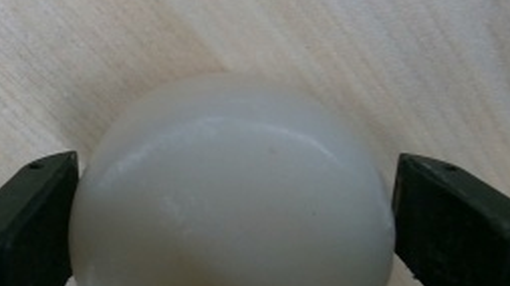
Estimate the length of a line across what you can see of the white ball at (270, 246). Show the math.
True size ≈ 5.8 cm
Opposite edges: (79, 183), (383, 284)
Size in pixels = √((383 − 79)² + (284 − 183)²) = 320 px
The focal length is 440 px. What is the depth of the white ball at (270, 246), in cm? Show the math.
Depth = focal length × true size ÷ size in pixels = 440 × 5.8 ÷ 320 = 8.0 cm
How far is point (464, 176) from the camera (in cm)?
8.1
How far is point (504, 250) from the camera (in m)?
0.065
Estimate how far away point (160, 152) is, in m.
0.074
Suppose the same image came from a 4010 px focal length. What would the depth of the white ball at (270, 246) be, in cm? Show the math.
Depth = focal length × true size ÷ size in pixels = 4010 × 5.8 ÷ 320 = 72.7 cm
